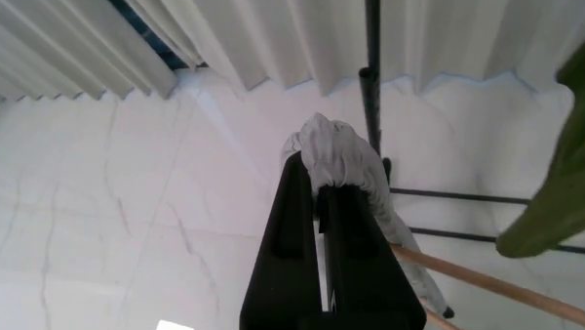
Along the camera's viewing axis, the point at (x=183, y=292) is 1.23 m out.
For the point at (x=402, y=97) versus the point at (x=116, y=138), closer to the camera is the point at (x=402, y=97).
Between the point at (x=183, y=292) and the point at (x=338, y=96), the distance is 1.06 m.
